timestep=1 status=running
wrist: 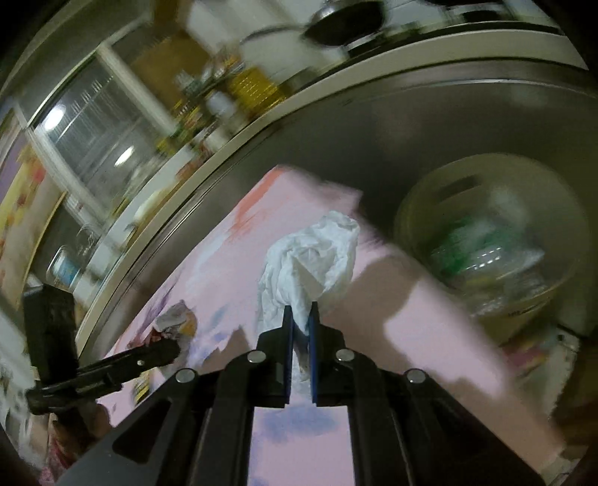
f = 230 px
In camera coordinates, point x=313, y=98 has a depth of 49.3 centimeters.
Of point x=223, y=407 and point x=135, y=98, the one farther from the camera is point x=135, y=98.
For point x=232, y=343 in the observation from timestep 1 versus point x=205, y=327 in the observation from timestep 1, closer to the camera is point x=232, y=343 in the observation from timestep 1.
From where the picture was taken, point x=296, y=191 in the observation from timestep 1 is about 34.5 centimeters away.
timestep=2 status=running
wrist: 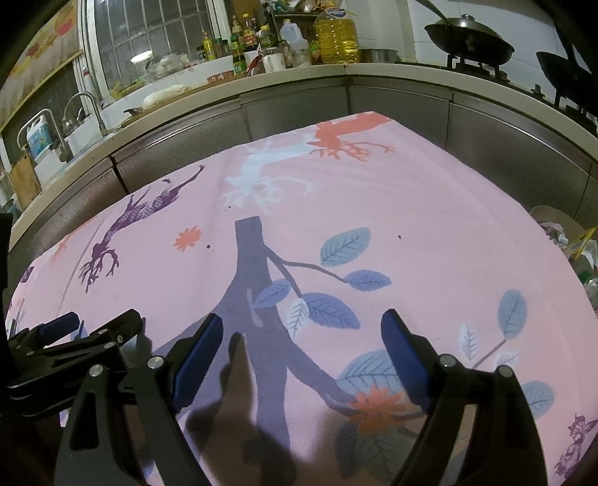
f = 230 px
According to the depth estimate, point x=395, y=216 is 17.4 centimeters from the camera.
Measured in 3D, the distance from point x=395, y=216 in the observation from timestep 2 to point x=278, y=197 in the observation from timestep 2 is 10.8 centimeters.
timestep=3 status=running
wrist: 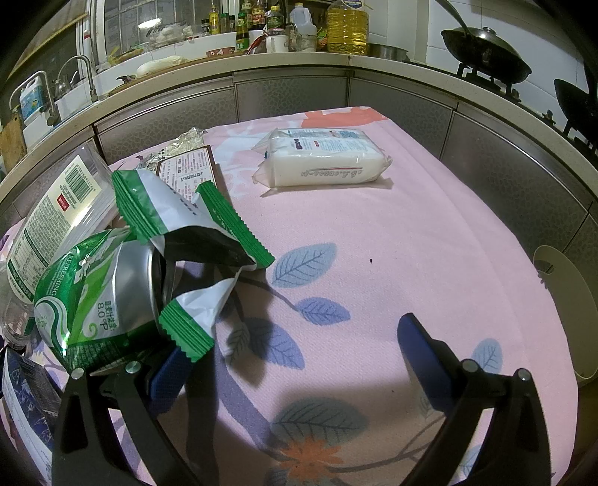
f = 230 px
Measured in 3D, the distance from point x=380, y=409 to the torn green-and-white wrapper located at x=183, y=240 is 11.4 centimeters.
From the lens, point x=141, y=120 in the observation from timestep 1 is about 94.9 centimeters away.
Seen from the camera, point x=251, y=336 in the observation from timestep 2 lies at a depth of 12.7 centimeters.
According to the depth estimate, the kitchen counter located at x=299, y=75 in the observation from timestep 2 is 51.2 centimeters from the camera.
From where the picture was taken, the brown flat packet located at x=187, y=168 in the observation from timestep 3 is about 16.9 centimeters away.
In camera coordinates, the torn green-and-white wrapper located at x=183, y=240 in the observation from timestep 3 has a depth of 8.1 centimeters.
